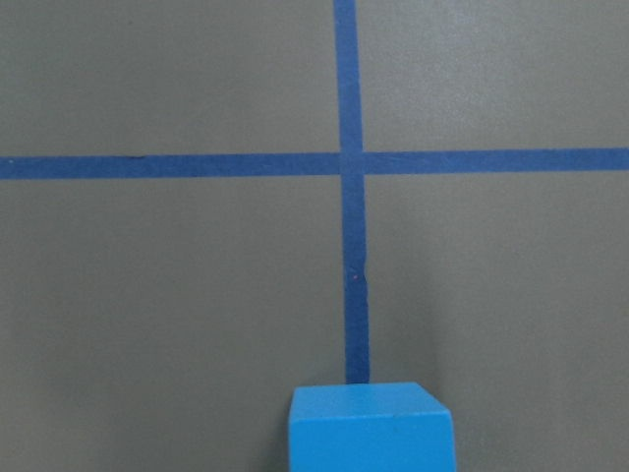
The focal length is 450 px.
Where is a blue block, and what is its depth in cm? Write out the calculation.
Location: (370, 427)
Edge pixels: (289, 427), (452, 427)
Size in pixels = 452 - 289 = 163 px
True size ~ 4.7 cm
Depth = focal length * true size / size in pixels = 450 * 4.7 / 163 = 13.0 cm
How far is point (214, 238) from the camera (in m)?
0.191
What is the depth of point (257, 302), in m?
0.188
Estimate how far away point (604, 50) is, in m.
0.202
